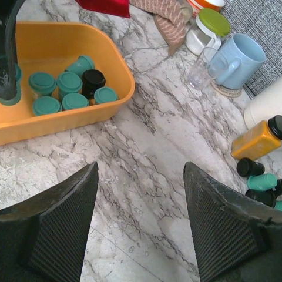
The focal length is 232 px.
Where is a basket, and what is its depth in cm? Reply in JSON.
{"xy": [26, 132], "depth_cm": 28.1}
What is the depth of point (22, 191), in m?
0.28
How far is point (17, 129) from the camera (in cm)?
26.1
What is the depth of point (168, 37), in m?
0.55
